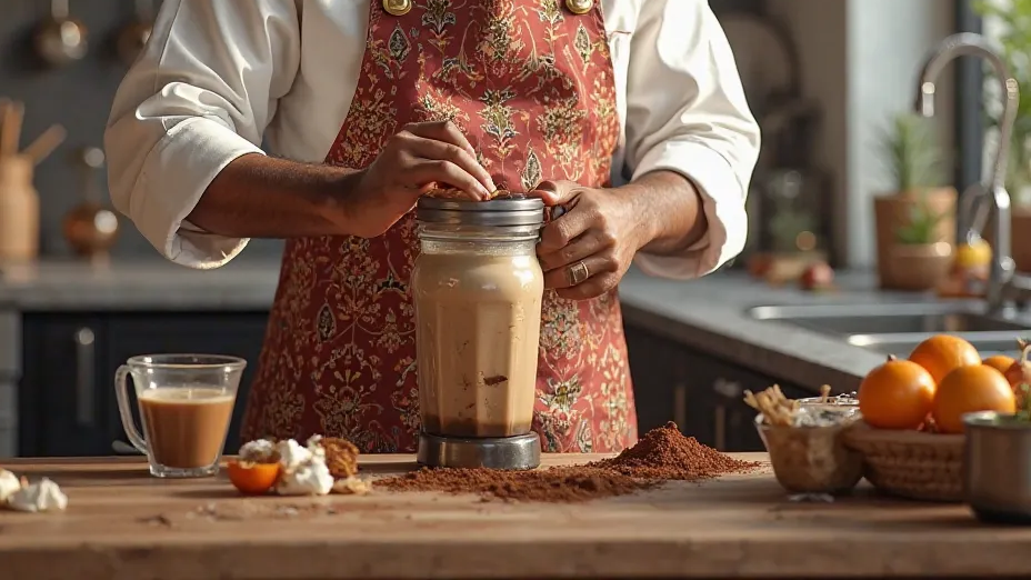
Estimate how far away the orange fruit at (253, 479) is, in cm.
156.7
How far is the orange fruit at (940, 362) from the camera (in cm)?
163.6
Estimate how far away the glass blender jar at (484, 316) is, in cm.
168.6
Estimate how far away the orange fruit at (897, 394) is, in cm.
158.6
